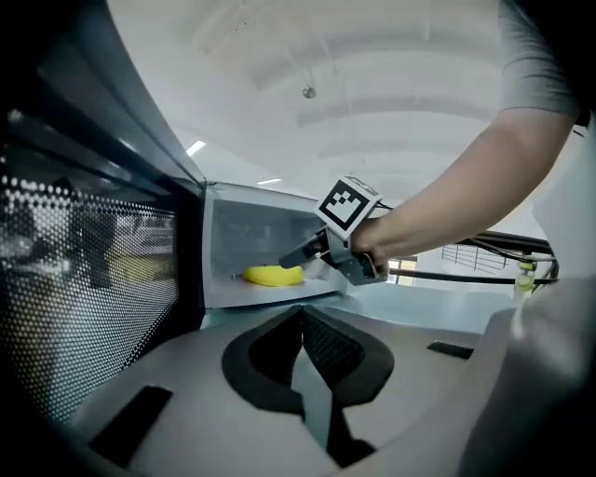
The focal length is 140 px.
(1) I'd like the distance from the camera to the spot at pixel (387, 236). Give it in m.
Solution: It's about 0.170m away.
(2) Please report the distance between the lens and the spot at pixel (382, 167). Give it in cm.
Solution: About 400.7cm from the camera.
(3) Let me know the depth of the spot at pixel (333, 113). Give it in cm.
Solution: Depth: 251.1cm.
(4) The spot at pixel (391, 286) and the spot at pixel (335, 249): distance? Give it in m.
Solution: ~0.447m
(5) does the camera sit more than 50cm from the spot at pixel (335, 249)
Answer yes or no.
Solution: No.
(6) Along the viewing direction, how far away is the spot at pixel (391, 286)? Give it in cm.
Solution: 46.9cm, roughly.
